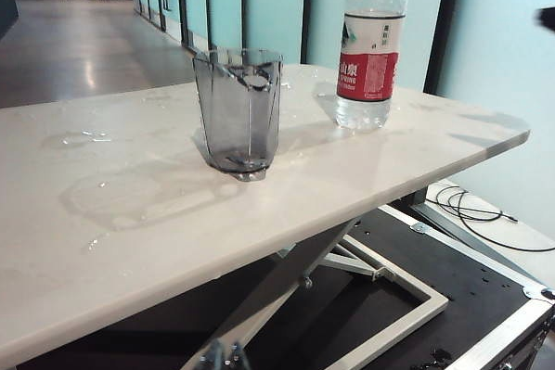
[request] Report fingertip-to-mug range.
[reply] 28.0 cm
